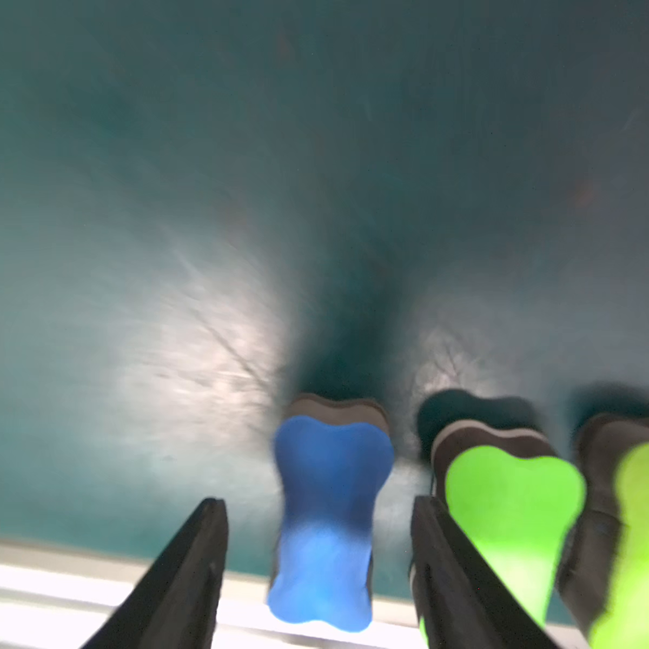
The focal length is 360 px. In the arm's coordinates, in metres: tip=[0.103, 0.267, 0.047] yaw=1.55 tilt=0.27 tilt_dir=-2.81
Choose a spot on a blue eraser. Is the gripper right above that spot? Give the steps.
Blue eraser: at (332, 467)
Going straight down, the gripper lands at: (325, 484)
Error right in the image ≈ 0.002 m
Error up in the image ≈ 0.005 m
Image right, in the arm's axes = (cos(yaw), sin(yaw)) = (cos(1.55), sin(1.55)) = (0.021, 1.000)
Image up, in the arm's axes = (-sin(yaw), cos(yaw)) = (-1.000, 0.021)
Move = error right * image right + error up * image up = 0.002 * (0.021, 1.000) + 0.005 * (-1.000, 0.021) = (-0.005, 0.002) m
Goal = tip + move = (0.103, 0.267) + (-0.005, 0.002) = (0.098, 0.269) m
Distance to move = sqrt((-0.005)^2 + 0.002^2) = 0.005 m
Lined up (within 0.02 m)? 0.005 < 0.02, so yes
